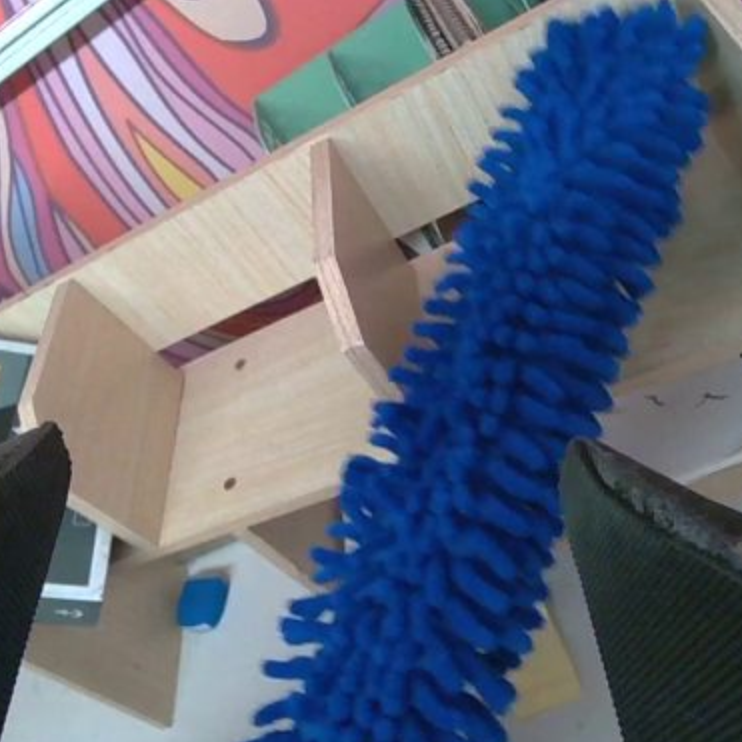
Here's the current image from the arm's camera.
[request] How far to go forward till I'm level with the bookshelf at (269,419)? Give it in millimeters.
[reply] 199 mm
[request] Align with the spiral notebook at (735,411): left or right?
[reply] Right
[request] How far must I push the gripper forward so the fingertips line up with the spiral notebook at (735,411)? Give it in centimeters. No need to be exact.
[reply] 18 cm
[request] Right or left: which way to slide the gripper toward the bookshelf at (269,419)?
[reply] Left
